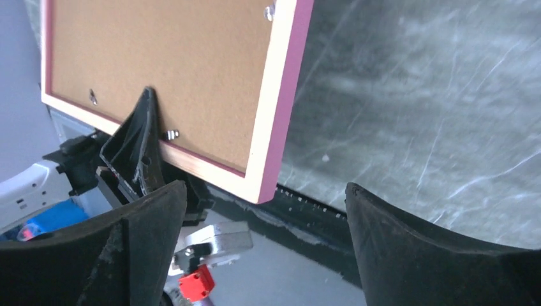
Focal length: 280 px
### After going 4.6 centimetres forward, am I still short of the backing board located at column 217, row 57? True or false?
True

### how far left-right is the backing board located at column 217, row 57 relative to the hand
Something like 4.0 centimetres left.

